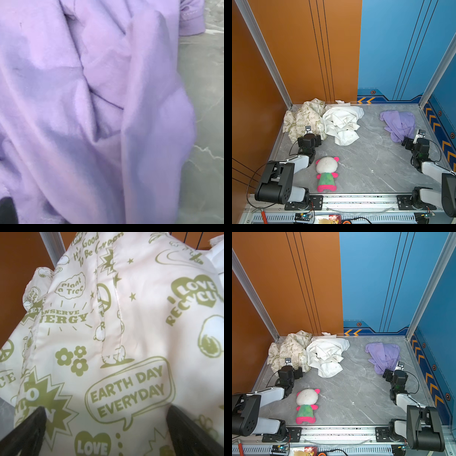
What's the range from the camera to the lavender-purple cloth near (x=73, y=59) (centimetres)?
20.1 centimetres
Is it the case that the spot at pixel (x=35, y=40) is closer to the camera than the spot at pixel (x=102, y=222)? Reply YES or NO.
NO
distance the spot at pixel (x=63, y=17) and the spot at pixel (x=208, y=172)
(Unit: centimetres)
15.3 centimetres
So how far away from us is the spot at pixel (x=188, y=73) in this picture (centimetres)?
22.4 centimetres
